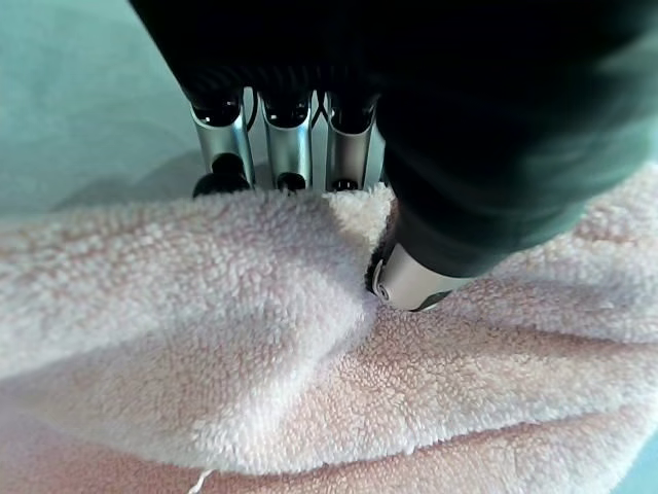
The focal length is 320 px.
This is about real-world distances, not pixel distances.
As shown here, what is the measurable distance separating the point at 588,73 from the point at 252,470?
4.35 inches

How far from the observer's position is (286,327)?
0.288ft

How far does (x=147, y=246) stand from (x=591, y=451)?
0.443ft

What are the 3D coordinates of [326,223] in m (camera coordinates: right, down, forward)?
(-0.003, -0.012, 0.091)

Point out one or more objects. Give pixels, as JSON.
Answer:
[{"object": "towel", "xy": [256, 340]}]

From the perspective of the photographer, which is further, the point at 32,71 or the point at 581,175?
the point at 32,71

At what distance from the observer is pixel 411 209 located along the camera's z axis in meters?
0.07

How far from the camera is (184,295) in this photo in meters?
0.09

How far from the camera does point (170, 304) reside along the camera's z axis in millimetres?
89

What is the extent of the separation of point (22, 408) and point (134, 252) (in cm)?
6.9

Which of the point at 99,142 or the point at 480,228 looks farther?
the point at 99,142

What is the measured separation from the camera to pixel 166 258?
0.278 ft

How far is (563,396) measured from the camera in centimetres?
9.2

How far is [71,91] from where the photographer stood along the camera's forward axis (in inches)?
4.73

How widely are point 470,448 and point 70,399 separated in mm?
119

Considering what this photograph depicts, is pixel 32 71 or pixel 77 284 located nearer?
pixel 77 284

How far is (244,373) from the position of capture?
0.09 meters

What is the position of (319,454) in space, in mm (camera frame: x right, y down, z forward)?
(-5, 55, 93)
